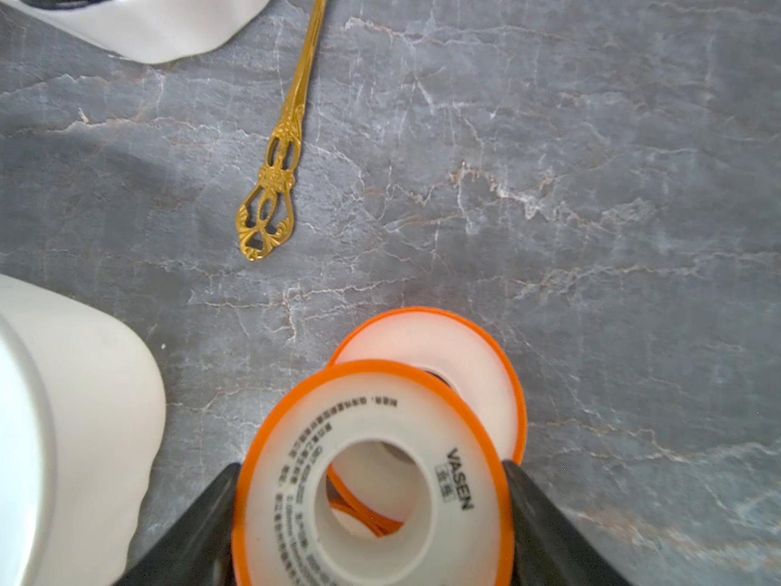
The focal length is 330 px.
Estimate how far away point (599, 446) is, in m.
0.132
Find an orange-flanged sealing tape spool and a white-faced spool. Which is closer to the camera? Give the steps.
Orange-flanged sealing tape spool: at (362, 401), depth ≈ 8.4 cm
White-faced spool: at (427, 338), depth ≈ 11.5 cm
Depths: 8.4 < 11.5
Closer: orange-flanged sealing tape spool
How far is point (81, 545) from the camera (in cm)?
9.9
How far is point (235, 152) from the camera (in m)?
0.146
